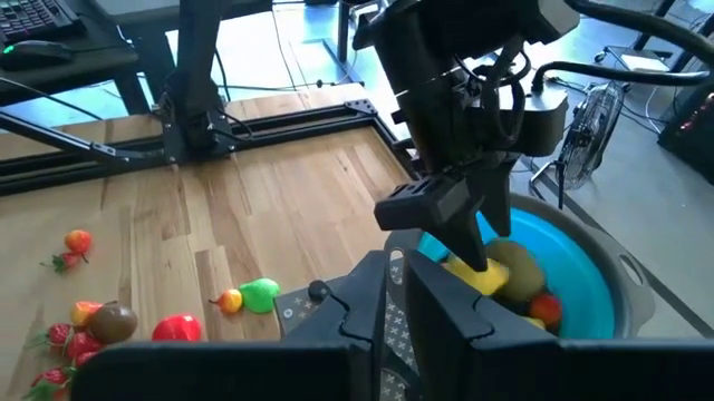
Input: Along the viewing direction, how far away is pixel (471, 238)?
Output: 28 centimetres
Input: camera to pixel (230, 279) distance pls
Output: 53 centimetres
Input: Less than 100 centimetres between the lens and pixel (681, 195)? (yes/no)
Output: no
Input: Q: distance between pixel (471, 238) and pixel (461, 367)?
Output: 22 centimetres
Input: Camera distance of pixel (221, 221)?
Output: 60 centimetres
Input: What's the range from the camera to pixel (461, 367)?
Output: 6 centimetres
